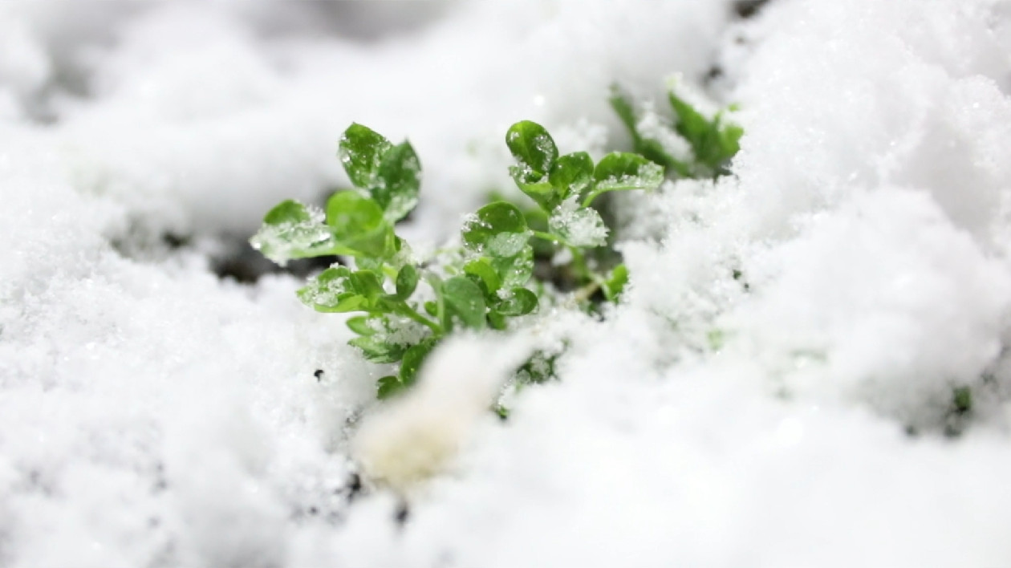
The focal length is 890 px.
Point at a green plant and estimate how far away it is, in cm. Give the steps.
Position in the image: (463, 272)
Edge pixels: (260, 251), (663, 178)
Size in pixels = sqrt((663 - 260)^2 + (251 - 178)^2) = 410 px
Actual size ≈ 6.3 cm
Depth = focal length * actual size / size in pixels = 890 * 6.3 / 410 = 13.7 cm
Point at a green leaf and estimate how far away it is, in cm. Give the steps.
Position in the image: (294, 233)
Edge pixels: (257, 232), (348, 249)
Size in pixels = sqrt((348 - 257)^2 + (249 - 232)^2) = 93 px
Actual size ≈ 1.3 cm
Depth = focal length * actual size / size in pixels = 890 * 1.3 / 93 = 12.4 cm
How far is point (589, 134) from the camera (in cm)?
17.6
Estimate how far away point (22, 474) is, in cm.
12.4
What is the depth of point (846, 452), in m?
0.111
